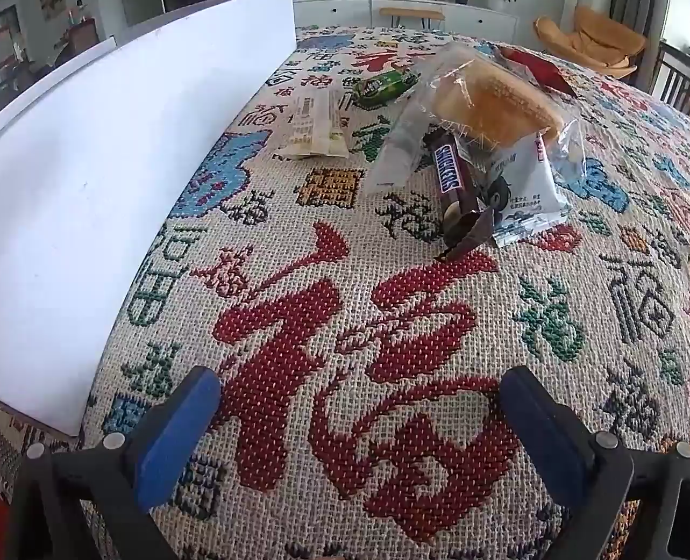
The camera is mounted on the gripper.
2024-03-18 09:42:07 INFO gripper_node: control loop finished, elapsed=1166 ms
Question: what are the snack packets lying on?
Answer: a patterned woven cloth

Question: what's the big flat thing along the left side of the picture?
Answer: a plain white board or panel

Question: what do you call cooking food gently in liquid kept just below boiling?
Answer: simmering

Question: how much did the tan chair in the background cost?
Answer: can't tell the price of the chair from a photo.

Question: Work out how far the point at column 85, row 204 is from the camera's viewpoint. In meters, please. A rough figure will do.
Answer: 0.12 m

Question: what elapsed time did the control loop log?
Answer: 1166 ms

